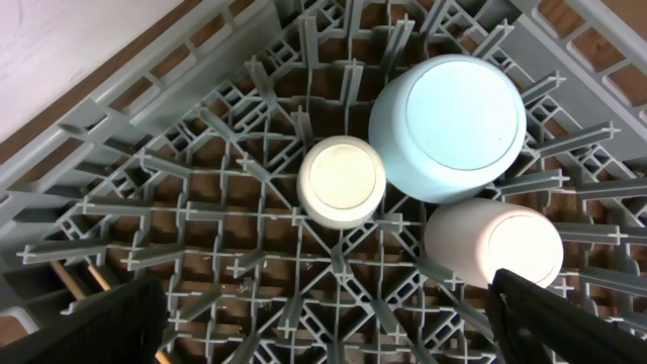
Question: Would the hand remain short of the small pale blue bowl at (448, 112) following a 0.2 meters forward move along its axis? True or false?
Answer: false

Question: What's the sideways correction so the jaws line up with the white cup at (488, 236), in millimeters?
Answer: right by 112 millimeters

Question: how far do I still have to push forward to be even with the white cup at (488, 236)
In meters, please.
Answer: 0.113 meters

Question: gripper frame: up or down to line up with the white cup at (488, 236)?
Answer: down

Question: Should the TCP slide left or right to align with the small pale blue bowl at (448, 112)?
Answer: right

